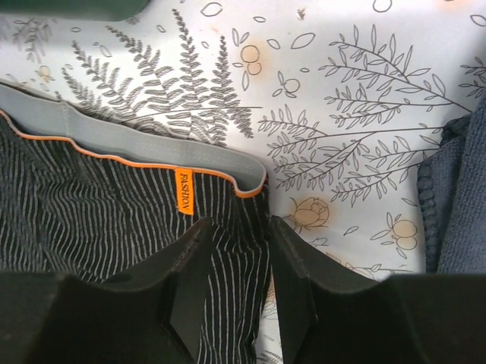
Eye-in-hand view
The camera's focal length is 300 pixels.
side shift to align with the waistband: 5 inches to the left
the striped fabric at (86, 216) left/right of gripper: Left
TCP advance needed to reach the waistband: 3 inches
